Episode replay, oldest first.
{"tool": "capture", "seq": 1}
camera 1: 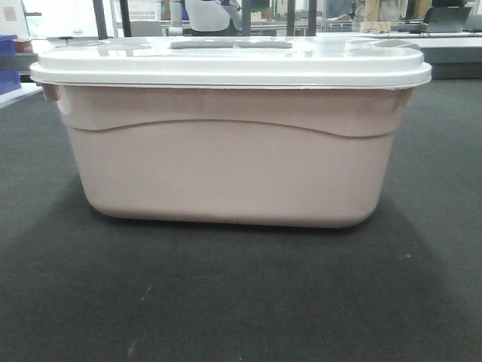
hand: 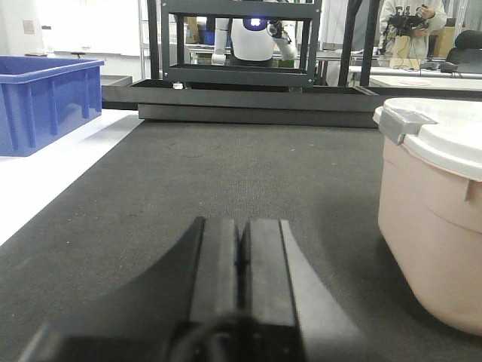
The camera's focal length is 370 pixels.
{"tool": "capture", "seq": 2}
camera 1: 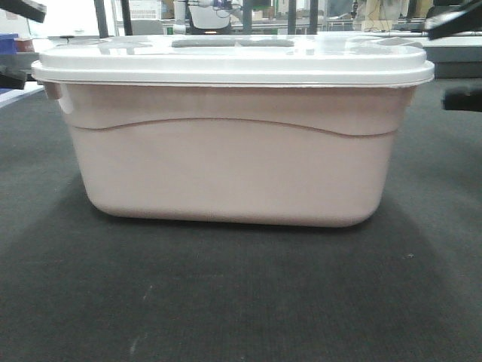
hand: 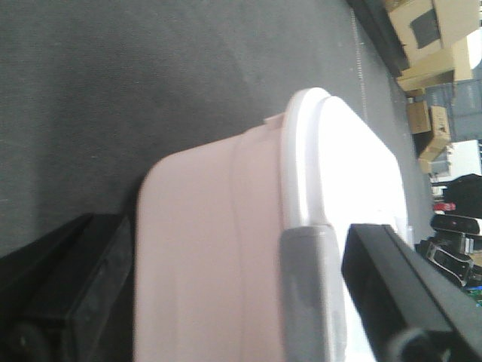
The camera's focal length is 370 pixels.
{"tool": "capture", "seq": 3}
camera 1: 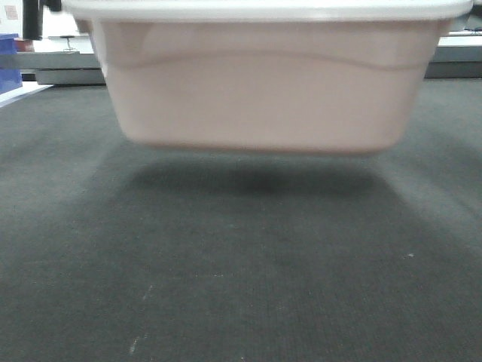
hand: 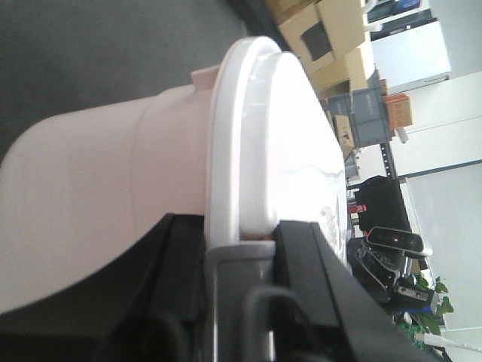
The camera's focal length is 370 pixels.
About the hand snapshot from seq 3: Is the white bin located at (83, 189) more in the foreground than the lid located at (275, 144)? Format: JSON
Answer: {"value": false}
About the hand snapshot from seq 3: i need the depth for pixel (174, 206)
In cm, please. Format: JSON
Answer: {"value_cm": 16.2}
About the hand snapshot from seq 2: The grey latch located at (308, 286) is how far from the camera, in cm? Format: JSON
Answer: {"value_cm": 13.6}
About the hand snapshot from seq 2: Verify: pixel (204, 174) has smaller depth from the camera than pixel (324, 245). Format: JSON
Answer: {"value": false}
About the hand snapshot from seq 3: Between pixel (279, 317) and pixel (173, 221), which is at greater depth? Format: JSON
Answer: {"value": "pixel (173, 221)"}
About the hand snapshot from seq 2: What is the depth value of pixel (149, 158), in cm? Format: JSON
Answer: {"value_cm": 27.2}
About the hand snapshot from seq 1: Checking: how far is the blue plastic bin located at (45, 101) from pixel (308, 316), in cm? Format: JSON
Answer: {"value_cm": 83.8}
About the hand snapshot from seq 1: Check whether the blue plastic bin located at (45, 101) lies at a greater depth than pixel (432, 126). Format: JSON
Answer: {"value": true}
